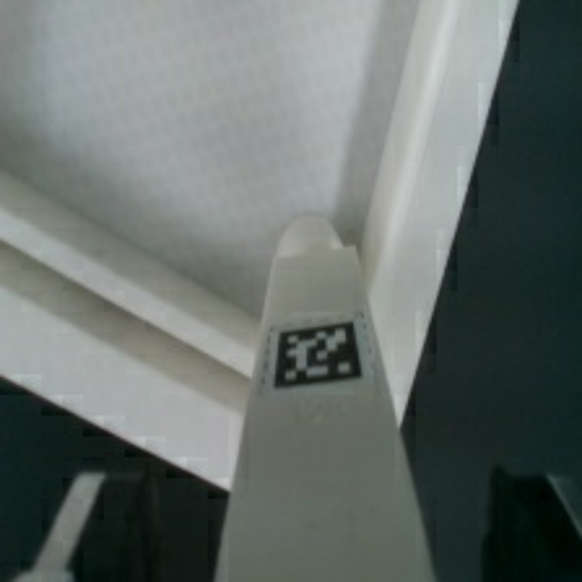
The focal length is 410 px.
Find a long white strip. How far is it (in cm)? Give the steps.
Pixel: (455, 53)
Edges: (379, 188), (459, 209)
Span in pixels = sqrt((459 - 379)**2 + (209 - 188)**2) = 83 px
True span ~ 3.1 cm
Distance = focal length * true span / span in pixels = 410 * 3.1 / 83 = 15.3 cm
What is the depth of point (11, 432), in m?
0.188
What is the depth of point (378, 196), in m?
0.174
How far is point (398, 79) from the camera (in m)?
0.175
